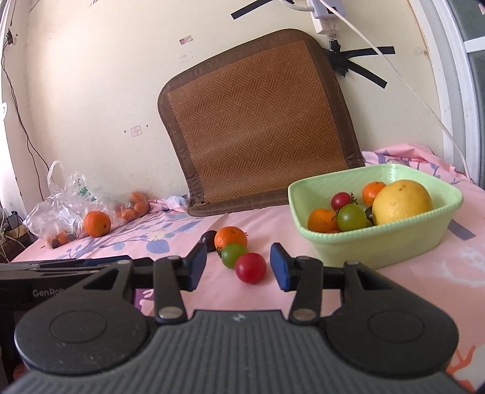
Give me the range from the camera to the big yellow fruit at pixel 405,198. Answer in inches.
5.9 inches

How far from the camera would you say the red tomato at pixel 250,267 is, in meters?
0.198 meters

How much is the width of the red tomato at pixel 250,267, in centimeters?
2.9 centimeters

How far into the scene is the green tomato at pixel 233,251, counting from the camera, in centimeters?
22.8 centimeters

